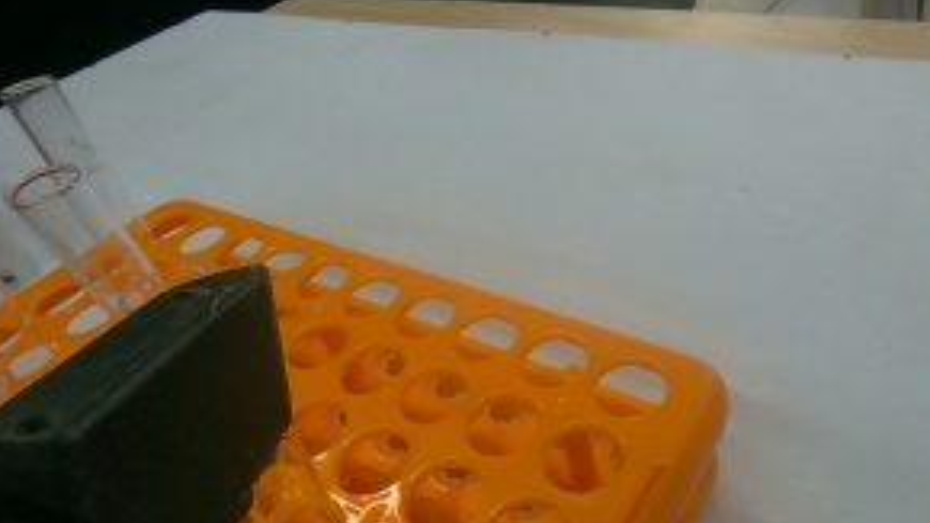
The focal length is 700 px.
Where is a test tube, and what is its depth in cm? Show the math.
Position in the image: (68, 216)
Opposite edges: (61, 262), (110, 216)
Size in the image = √((110 − 61)² + (262 − 216)²) = 67 px
Physical size ≈ 1.6 cm
Distance from the camera = focal length × physical size ÷ size in the image = 700 × 1.6 ÷ 67 = 16.7 cm
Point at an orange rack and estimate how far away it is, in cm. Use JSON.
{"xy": [482, 489], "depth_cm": 15.6}
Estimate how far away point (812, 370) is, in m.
0.22
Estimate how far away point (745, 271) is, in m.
0.27
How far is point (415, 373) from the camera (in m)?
0.18
